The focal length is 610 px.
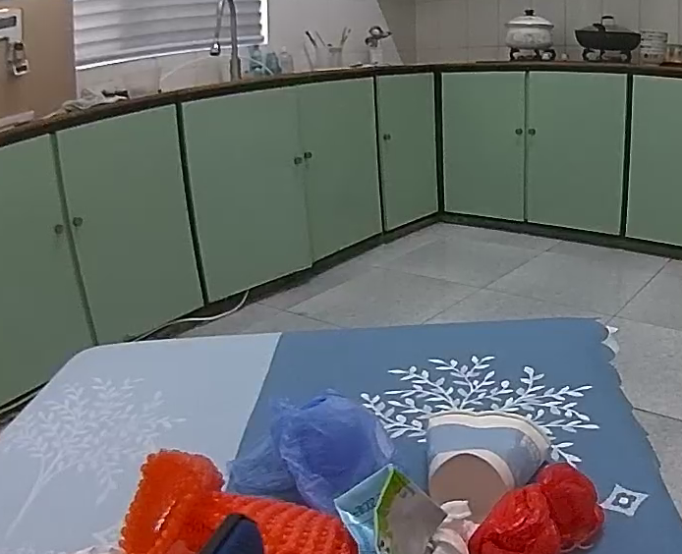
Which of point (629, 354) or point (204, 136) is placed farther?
point (204, 136)

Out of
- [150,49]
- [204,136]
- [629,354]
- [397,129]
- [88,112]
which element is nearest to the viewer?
[629,354]

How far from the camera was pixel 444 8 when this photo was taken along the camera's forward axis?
122.94 inches

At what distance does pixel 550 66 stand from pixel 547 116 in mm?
218

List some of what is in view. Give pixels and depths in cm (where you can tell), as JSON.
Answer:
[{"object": "paper cup", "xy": [482, 454], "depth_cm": 33.0}, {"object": "red net", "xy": [530, 529]}, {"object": "blue bag", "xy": [319, 440], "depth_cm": 33.7}]

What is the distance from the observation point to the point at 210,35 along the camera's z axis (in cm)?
243.1

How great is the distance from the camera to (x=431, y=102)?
2711mm

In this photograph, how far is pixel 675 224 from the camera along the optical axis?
2086 mm

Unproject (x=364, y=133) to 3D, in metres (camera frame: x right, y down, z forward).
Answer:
(0.077, -0.589, 2.437)

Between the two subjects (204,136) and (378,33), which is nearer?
(204,136)

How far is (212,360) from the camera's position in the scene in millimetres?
600

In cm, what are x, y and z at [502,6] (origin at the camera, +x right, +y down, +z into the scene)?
(76.4, -144.5, 287.2)

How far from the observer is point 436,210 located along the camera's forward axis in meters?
2.89

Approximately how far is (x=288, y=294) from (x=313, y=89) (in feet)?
2.50

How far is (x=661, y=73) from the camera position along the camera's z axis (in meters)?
1.96

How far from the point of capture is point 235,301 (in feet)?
7.08

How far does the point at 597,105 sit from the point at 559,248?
61.5cm

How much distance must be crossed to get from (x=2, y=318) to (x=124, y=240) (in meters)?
0.46
